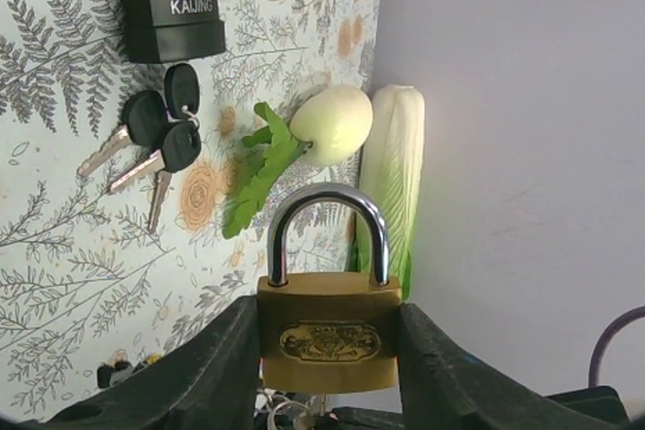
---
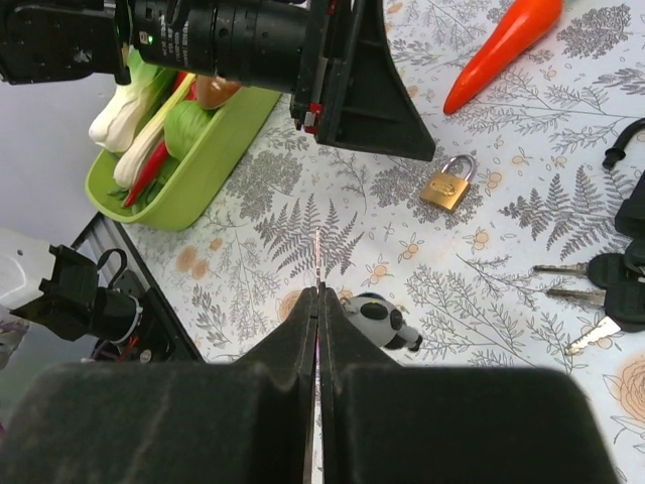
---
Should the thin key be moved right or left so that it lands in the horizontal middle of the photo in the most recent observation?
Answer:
Left
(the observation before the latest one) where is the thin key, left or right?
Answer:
Left
